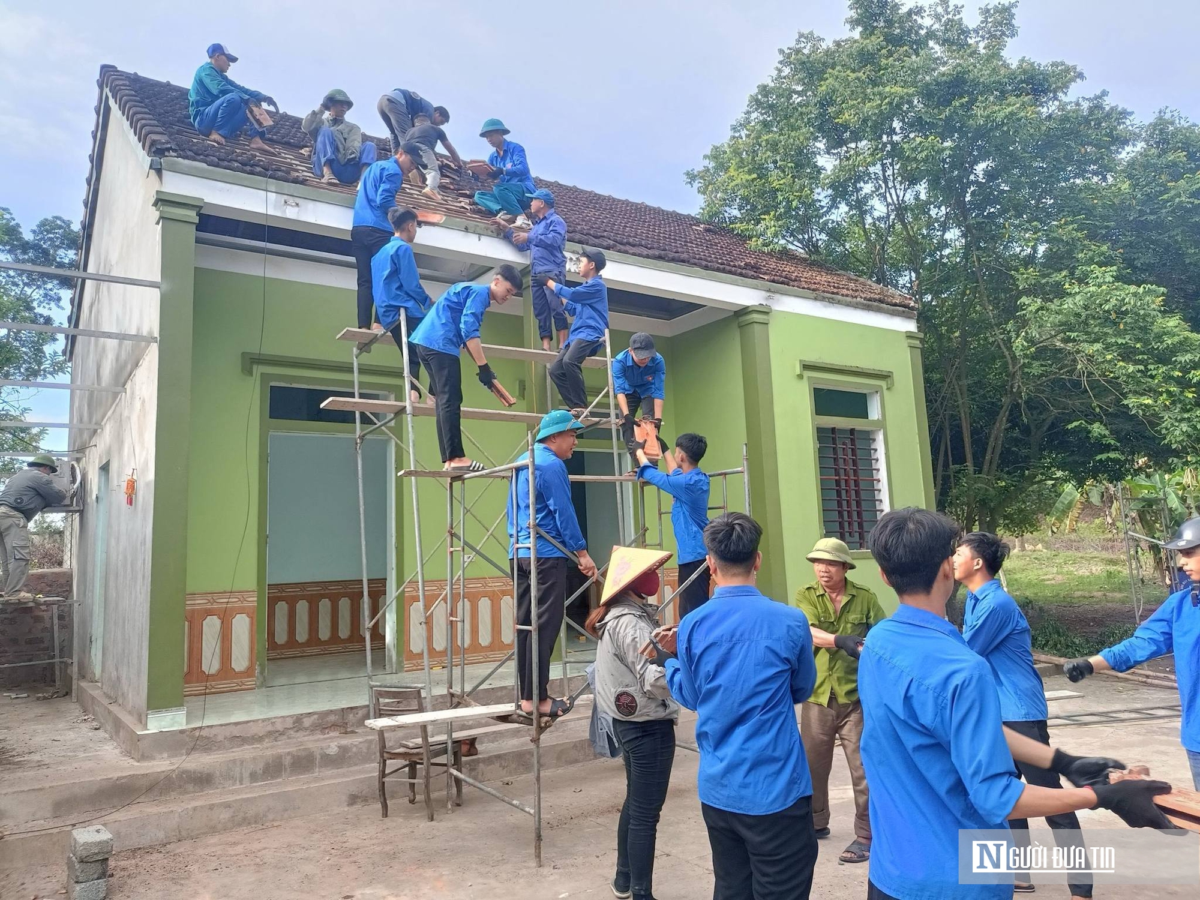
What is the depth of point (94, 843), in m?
3.875
